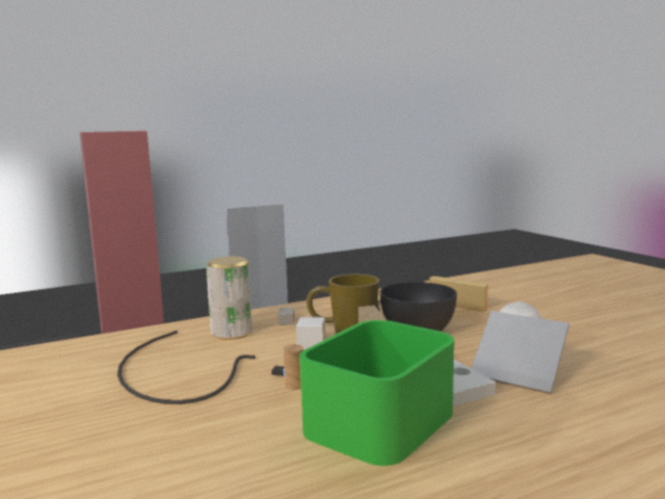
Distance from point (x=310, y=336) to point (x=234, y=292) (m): 0.140
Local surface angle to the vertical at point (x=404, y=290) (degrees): 5
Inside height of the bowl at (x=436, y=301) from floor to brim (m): 0.061
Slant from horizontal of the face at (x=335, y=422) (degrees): 90
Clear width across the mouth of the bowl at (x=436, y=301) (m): 0.117
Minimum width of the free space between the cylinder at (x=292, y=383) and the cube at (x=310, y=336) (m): 0.110
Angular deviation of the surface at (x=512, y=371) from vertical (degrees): 50
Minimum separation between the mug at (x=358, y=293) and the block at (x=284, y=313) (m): 0.048
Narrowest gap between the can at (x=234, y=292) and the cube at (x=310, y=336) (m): 0.089
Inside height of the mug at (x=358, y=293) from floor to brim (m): 0.080
